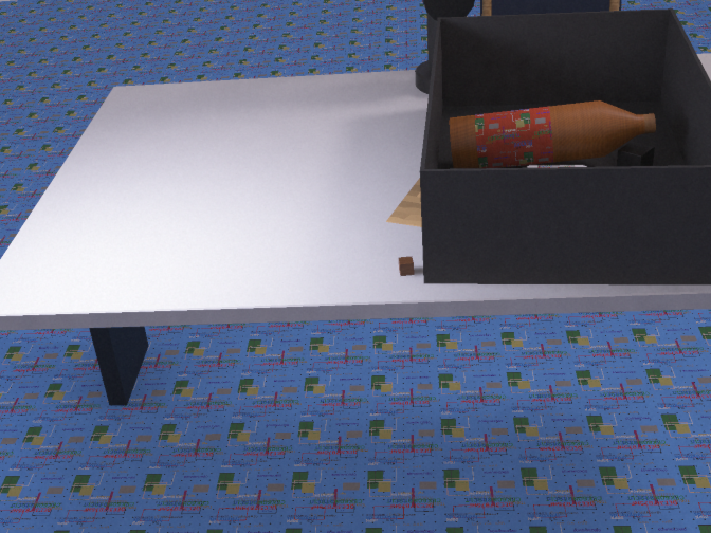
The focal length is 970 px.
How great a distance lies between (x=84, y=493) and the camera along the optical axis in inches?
90.52

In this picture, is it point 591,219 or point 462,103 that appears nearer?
point 591,219

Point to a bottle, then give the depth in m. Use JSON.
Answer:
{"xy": [544, 134], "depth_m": 1.499}

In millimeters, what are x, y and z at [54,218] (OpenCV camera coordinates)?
(-485, -78, 1549)

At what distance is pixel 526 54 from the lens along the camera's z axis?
174.0 centimetres

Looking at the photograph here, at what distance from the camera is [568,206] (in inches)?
48.40

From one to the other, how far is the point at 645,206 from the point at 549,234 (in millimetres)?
122

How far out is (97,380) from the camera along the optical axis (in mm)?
2667

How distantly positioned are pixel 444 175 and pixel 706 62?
930 millimetres

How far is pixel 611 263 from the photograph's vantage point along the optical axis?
1.267 metres

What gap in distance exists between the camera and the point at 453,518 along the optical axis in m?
2.161

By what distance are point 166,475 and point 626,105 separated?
1362 millimetres

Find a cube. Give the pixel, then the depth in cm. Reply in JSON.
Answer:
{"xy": [635, 154], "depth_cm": 150.2}

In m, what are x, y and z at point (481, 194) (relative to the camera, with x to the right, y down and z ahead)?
(0.160, -0.092, 1.233)

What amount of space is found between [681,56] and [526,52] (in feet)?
0.911

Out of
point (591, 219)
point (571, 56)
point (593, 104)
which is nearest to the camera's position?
point (591, 219)

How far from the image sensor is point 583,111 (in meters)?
1.496

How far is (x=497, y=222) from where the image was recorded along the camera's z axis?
1.252 metres
